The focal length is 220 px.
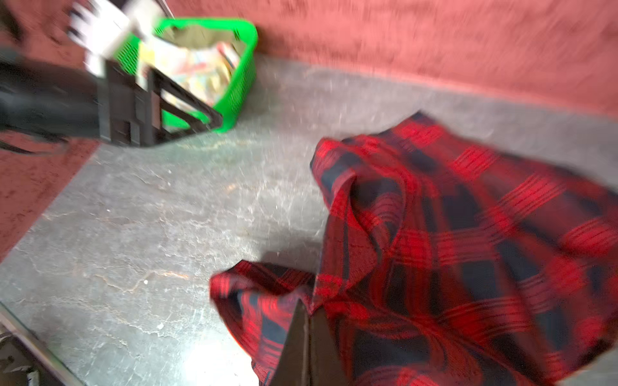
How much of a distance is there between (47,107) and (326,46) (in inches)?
19.73

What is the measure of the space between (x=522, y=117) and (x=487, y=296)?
13.33 inches

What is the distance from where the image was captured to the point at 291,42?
55.2cm

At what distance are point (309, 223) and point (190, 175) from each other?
0.920 feet

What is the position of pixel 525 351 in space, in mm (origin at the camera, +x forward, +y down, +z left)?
(232, 164, -236)

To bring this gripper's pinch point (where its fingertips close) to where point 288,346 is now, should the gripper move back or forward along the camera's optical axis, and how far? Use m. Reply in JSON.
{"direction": "back", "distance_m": 0.025}

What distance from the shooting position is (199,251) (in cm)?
39.6

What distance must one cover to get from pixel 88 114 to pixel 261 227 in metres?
0.269

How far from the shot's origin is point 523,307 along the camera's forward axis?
0.827ft

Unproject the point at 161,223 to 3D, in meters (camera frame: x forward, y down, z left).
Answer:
(0.431, 0.067, 0.285)

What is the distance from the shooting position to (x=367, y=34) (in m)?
0.455

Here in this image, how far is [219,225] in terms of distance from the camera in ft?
1.346

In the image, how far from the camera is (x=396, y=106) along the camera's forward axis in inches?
18.00

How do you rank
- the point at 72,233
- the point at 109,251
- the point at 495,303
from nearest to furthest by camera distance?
the point at 495,303 → the point at 109,251 → the point at 72,233

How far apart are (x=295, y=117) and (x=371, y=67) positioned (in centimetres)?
21.4

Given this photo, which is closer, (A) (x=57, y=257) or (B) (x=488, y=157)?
(B) (x=488, y=157)

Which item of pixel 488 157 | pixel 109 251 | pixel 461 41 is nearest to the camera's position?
pixel 488 157

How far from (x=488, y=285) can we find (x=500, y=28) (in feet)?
1.256

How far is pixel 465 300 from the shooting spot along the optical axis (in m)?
0.269

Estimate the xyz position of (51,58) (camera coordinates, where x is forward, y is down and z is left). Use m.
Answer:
(0.472, -0.264, 0.554)

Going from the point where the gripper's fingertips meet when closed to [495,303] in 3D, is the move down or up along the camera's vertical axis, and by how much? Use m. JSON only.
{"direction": "down", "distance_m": 0.079}

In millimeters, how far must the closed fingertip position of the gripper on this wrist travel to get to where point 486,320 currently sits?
283

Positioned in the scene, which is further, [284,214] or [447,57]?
[447,57]

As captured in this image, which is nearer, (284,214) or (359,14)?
(284,214)

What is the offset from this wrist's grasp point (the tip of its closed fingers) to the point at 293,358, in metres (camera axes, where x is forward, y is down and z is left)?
(-0.029, -0.003, 0.002)

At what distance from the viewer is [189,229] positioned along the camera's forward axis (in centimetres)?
41.7

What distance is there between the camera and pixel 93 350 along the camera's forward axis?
35.6 centimetres
